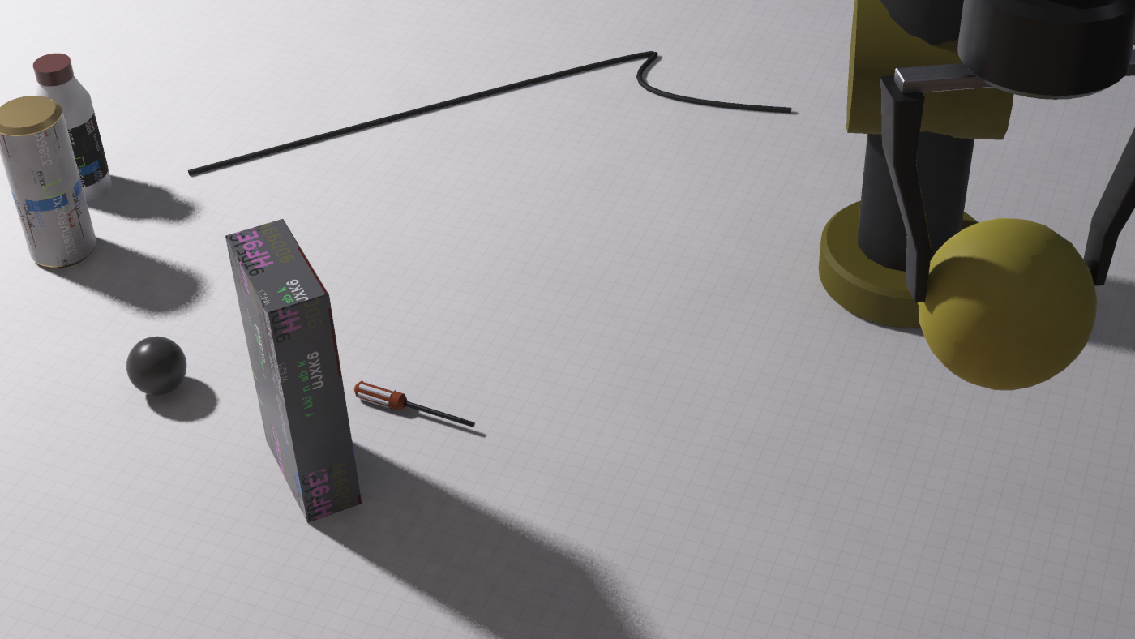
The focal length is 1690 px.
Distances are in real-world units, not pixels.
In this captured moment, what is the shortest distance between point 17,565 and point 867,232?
648 millimetres

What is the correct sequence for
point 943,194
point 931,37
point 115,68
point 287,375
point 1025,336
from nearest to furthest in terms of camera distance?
point 1025,336 → point 287,375 → point 931,37 → point 943,194 → point 115,68

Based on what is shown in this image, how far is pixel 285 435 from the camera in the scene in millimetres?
1098

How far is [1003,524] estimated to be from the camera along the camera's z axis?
3.645ft

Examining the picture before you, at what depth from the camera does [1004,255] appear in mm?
701

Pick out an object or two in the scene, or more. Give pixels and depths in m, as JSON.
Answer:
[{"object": "screwdriver", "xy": [397, 400], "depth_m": 1.205}, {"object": "ball", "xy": [156, 366], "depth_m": 1.206}]

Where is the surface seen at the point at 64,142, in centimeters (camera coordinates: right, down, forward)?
(-38.7, -13.6, 129.8)

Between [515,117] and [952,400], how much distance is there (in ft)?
1.636

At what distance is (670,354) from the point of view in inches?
49.26

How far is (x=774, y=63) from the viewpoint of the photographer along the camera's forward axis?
156.0cm

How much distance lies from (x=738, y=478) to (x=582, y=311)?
0.210 m

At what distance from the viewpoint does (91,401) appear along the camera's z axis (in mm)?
1231

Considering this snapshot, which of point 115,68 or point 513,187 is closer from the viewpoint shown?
point 513,187

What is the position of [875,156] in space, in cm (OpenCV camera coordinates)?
(22.3, -11.8, 122.1)

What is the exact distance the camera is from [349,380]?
1.240 meters

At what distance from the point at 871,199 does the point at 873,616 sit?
1.099 feet

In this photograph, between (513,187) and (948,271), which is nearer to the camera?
(948,271)

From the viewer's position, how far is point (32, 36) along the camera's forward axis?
164.0 centimetres
